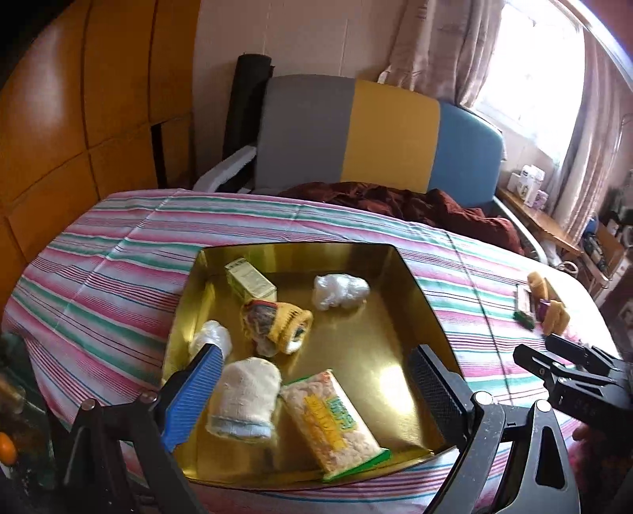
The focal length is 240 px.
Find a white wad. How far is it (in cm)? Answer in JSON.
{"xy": [340, 290], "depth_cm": 29.0}
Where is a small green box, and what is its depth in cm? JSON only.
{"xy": [249, 280], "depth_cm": 28.9}
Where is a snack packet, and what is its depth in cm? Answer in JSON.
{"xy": [332, 418], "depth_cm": 18.1}
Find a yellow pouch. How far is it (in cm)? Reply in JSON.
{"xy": [277, 324], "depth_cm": 23.4}
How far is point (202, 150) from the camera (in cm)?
117.0
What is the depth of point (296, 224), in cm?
44.7
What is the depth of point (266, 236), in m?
0.413
